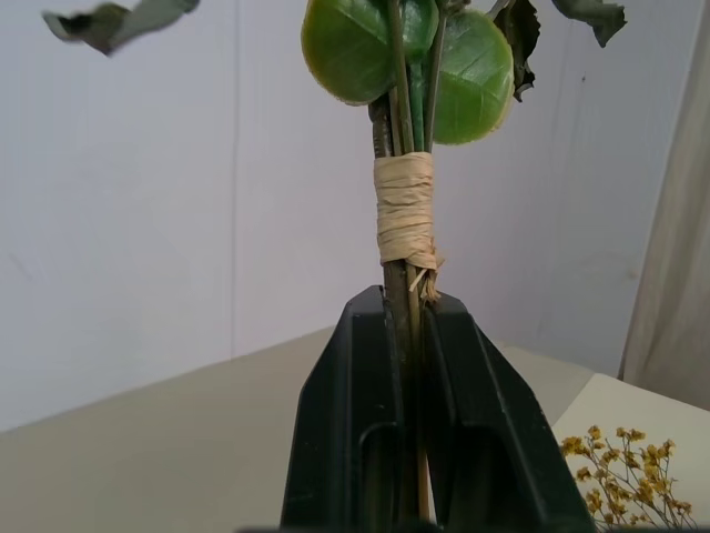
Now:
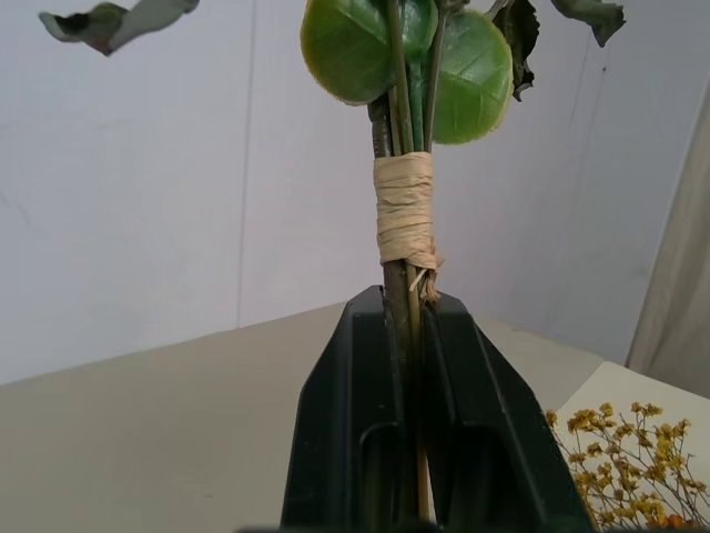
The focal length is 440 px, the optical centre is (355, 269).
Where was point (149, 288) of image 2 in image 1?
[143, 325]
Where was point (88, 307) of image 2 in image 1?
[83, 348]
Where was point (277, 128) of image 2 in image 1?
[264, 160]
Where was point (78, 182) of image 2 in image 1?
[69, 228]
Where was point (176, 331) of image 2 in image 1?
[172, 365]
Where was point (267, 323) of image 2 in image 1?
[262, 351]
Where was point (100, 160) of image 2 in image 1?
[90, 205]
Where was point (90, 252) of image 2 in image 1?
[83, 295]
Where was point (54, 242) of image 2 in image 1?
[48, 288]
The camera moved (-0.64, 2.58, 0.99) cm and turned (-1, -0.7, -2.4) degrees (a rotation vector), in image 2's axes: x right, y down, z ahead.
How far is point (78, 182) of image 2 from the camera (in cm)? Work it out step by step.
Match in image 1: (69, 228)
Lens distortion: small
Without the rotation = (69, 228) rotated by (1, 0.7, 2.4) degrees = (78, 209)
Parallax in y = 209 − 182 = 27 px
Pixels from centre = 209 − 269 = -60 px
Depth = (focal length × move down − pixels from centre × move ahead) ÷ parallax = (440 × 2.58 − (-60) × 0.99) ÷ 27 = (1135.2 − (-59.4)) ÷ 27 = 1194.6 ÷ 27 = 44.2 cm
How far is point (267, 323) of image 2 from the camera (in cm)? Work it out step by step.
Match in image 1: (262, 351)
Lens distortion: small
Without the rotation = (262, 351) rotated by (1, 0.7, 2.4) degrees = (265, 339)
Parallax in y = 339 − 323 = 16 px
Pixels from centre = 339 − 269 = 70 px
Depth = (focal length × move down − pixels from centre × move ahead) ÷ parallax = (440 × 2.58 − 70 × 0.99) ÷ 16 = (1135.2 − 69.3) ÷ 16 = 1065.9 ÷ 16 = 66.6 cm
